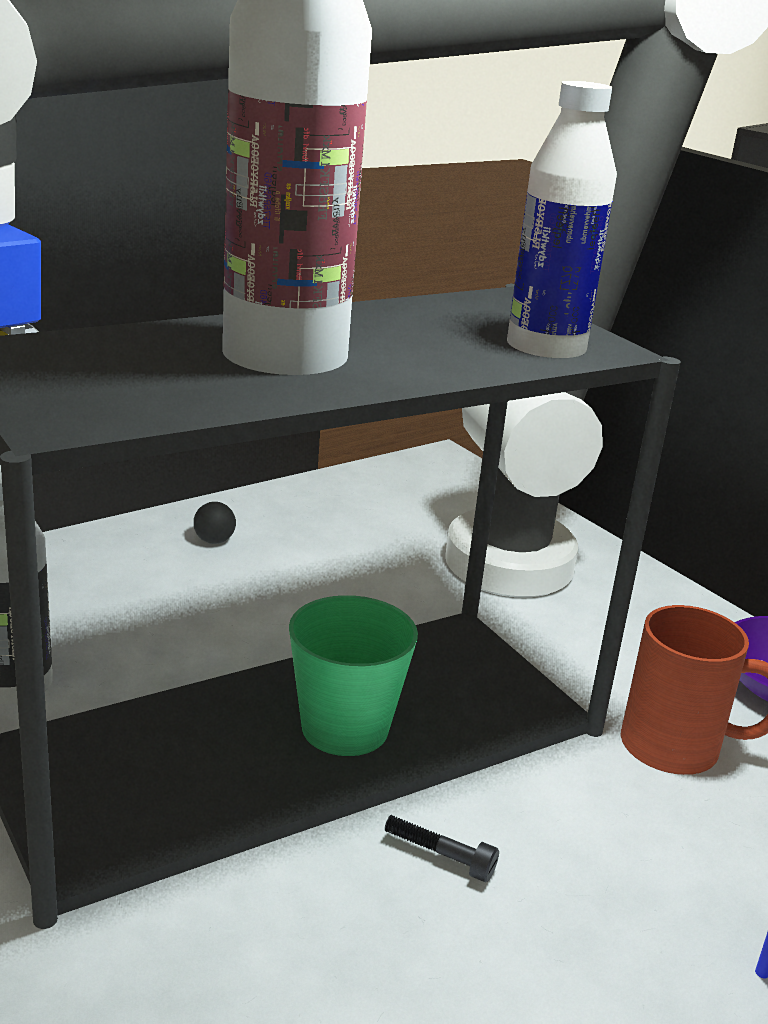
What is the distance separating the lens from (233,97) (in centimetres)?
62.8

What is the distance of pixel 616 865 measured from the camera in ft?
2.526

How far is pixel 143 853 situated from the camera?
729 millimetres

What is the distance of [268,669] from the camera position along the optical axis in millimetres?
914

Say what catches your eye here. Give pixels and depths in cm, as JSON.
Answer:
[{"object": "ball", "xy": [214, 522], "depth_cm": 108.3}, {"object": "bolt", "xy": [448, 847], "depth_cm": 75.0}]

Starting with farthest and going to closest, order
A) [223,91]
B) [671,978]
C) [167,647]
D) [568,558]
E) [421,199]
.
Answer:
[421,199], [223,91], [568,558], [167,647], [671,978]

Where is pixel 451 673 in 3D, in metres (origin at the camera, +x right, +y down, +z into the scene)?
(0.054, 0.128, 0.931)

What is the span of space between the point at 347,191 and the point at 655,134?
0.378 m

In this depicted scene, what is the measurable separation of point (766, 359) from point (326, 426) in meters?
0.726

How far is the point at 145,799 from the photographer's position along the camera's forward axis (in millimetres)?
772

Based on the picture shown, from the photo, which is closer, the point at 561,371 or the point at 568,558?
the point at 561,371

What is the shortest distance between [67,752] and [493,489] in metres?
0.389

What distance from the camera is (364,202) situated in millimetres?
5587

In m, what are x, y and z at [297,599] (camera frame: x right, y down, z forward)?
(-0.076, 0.077, 1.031)

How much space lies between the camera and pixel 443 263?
4721 mm

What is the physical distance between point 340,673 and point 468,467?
0.565m

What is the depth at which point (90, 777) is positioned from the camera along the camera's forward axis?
78.7cm

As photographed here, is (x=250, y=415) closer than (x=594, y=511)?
Yes
